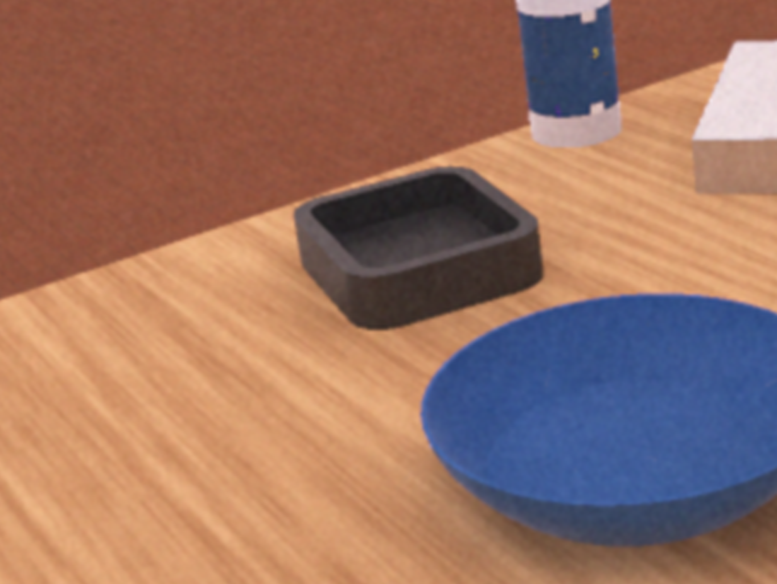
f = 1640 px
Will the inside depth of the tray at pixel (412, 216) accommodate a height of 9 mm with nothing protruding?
Yes.

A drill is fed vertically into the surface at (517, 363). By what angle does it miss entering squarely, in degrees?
Around 54 degrees.

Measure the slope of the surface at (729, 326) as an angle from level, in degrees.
Around 61 degrees.

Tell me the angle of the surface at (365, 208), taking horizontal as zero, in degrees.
Around 90 degrees.

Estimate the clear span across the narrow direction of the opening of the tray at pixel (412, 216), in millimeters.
Around 66 mm.

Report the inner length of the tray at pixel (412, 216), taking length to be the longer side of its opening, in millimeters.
Around 79 mm.

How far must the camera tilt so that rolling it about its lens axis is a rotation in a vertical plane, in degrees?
Around 25 degrees.

